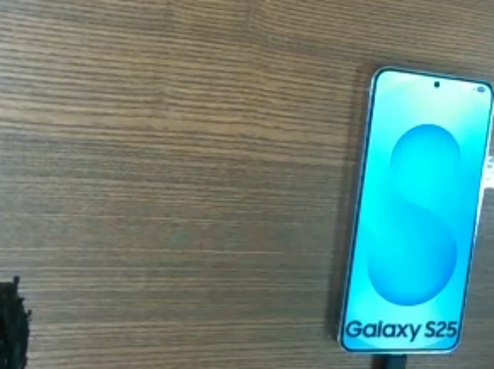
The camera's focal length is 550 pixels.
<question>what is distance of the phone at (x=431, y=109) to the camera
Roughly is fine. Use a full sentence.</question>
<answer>The photo places the phone at (x=431, y=109) at a depth of 28 cm.</answer>
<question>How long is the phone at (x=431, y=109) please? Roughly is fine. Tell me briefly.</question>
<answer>The estimated length of the phone at (x=431, y=109) is 14 cm.</answer>
